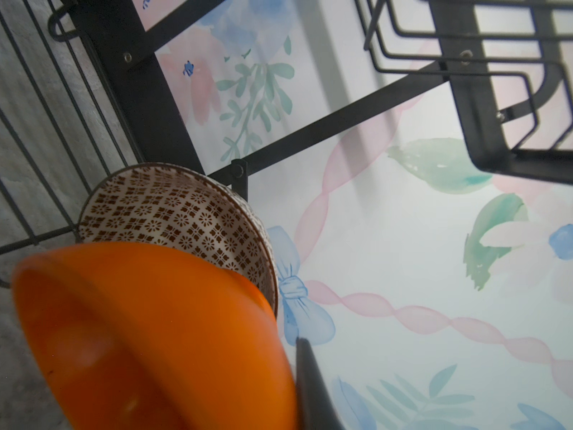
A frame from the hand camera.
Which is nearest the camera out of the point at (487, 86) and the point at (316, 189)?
the point at (487, 86)
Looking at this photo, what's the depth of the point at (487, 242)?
0.229 meters
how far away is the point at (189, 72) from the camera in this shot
0.239 meters
